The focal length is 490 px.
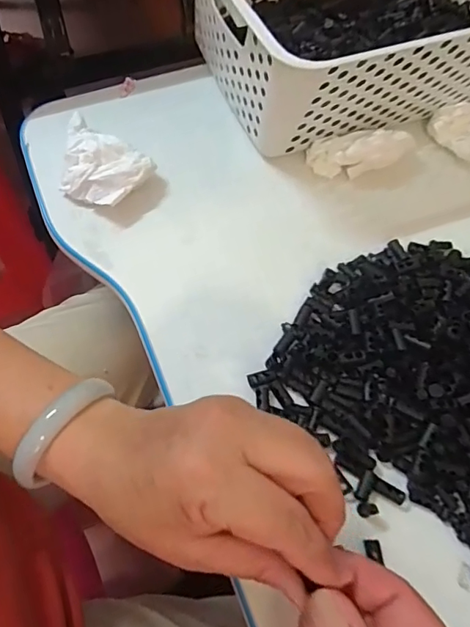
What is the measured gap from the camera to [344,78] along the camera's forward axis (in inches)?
14.12

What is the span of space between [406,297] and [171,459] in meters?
0.243

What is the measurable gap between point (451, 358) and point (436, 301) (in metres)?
0.043

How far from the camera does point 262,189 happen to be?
0.419 m

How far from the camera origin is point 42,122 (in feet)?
1.354

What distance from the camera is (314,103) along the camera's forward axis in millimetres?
375

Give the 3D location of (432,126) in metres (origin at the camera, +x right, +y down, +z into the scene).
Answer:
(0.165, -0.173, 0.467)

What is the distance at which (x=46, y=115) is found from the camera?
41.4 cm

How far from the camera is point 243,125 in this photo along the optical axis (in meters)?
0.432

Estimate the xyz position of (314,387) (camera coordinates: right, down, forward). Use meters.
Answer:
(0.046, 0.045, 0.357)

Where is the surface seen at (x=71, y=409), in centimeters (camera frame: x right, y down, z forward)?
(-8.7, 4.6, 24.6)

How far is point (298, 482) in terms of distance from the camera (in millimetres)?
213

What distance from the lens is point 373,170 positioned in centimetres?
44.4

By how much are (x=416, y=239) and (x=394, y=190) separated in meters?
0.049

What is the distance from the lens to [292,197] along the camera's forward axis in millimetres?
422

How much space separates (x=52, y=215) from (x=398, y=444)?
303 mm
